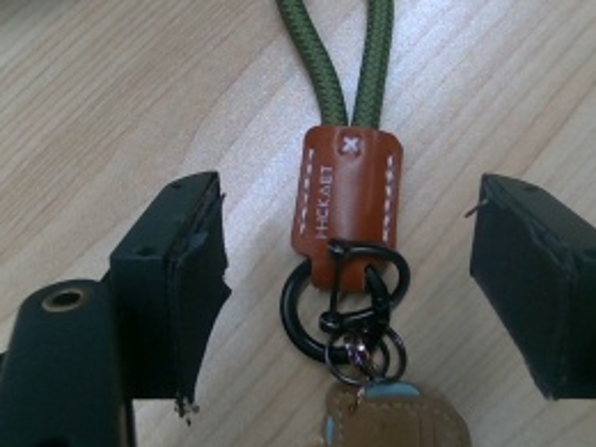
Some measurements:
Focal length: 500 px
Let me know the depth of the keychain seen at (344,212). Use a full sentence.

The keychain seen at (344,212) has a depth from the camera of 123 millimeters.

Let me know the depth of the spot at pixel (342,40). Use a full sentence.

The spot at pixel (342,40) has a depth from the camera of 142 millimeters.

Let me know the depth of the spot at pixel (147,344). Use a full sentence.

The spot at pixel (147,344) has a depth from the camera of 80 millimeters.

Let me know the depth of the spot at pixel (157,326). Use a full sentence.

The spot at pixel (157,326) has a depth from the camera of 79 millimeters.

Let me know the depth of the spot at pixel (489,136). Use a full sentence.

The spot at pixel (489,136) has a depth from the camera of 134 millimeters.

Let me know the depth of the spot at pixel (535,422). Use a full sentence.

The spot at pixel (535,422) has a depth from the camera of 123 millimeters.

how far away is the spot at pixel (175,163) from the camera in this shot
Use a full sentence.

Relative to the camera, the spot at pixel (175,163) sits at a depth of 142 millimeters.

